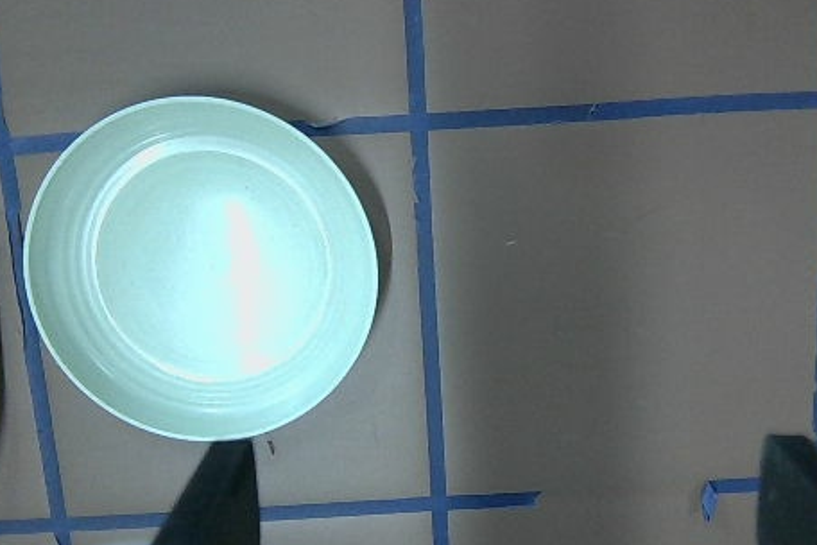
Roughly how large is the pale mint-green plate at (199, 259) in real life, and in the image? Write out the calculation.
Actual size ≈ 19.8 cm
Opposite edges: (25, 268), (377, 268)
Size in the image = 377 - 25 = 352 px
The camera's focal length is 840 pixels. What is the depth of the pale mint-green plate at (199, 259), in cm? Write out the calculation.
Distance from the camera = focal length · actual size / size in the image = 840 · 19.8 / 352 = 47.2 cm
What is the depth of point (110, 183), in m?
0.47
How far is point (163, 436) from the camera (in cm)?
51.4
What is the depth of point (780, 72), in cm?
47.7
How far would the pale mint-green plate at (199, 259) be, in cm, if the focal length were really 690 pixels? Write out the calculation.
Distance from the camera = focal length · actual size / size in the image = 690 · 19.8 / 352 = 38.8 cm
